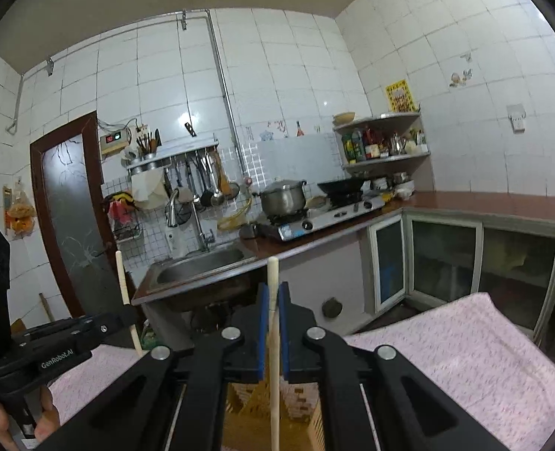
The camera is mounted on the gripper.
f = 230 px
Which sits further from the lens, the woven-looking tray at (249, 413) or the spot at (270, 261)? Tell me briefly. The woven-looking tray at (249, 413) is the more distant one.
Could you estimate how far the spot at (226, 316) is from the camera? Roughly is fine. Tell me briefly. Roughly 47 in from the viewpoint.
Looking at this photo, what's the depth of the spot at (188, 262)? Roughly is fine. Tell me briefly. I'd say 46 in.
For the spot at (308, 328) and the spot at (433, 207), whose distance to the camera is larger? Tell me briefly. The more distant is the spot at (433, 207).
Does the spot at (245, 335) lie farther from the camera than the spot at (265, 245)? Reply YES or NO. NO.
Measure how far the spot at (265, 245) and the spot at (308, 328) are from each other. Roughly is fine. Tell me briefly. About 43 in, straight-line.
